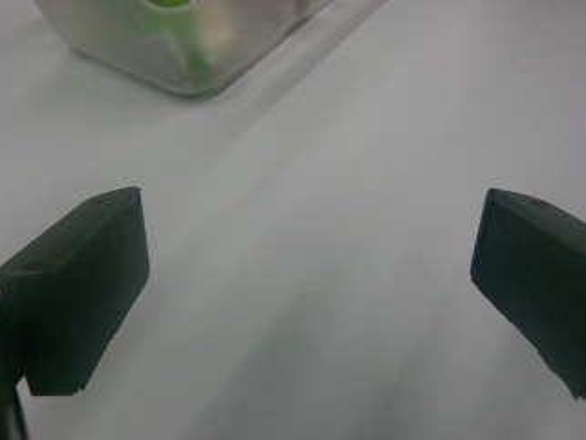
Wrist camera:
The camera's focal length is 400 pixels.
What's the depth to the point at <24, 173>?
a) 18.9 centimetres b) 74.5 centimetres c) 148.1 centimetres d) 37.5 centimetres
a)

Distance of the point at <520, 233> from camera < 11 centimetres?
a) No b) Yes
b)

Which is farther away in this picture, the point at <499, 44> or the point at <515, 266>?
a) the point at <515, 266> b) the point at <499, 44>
b)

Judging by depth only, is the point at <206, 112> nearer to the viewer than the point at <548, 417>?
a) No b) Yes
a)

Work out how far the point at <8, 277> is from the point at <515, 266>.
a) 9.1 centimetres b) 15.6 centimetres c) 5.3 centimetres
a)

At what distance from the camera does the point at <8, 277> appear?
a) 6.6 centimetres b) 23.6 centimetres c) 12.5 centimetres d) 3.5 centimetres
a)

